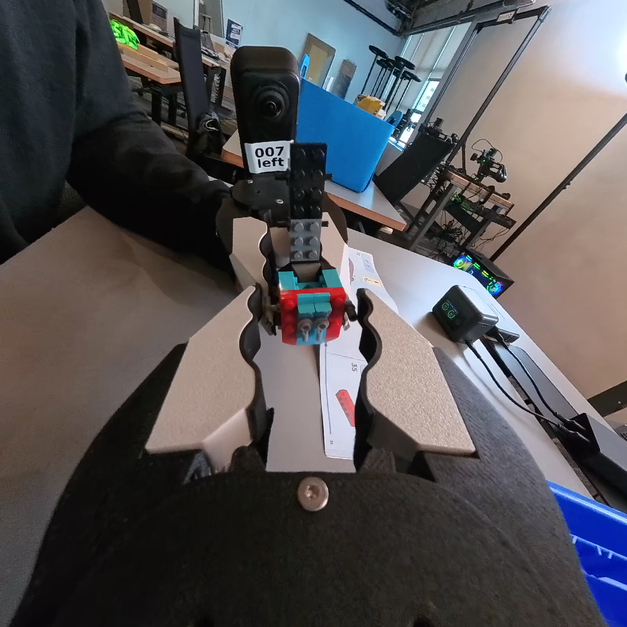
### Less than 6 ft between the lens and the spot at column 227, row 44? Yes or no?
no

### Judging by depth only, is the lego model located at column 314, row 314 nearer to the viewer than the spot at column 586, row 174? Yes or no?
yes

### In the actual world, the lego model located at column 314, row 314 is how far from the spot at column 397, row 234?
12.0 ft

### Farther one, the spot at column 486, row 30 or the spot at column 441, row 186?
the spot at column 486, row 30

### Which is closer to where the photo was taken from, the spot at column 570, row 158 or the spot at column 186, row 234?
the spot at column 186, row 234

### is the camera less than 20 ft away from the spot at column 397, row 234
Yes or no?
yes

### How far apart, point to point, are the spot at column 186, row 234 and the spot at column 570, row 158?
11.7 ft

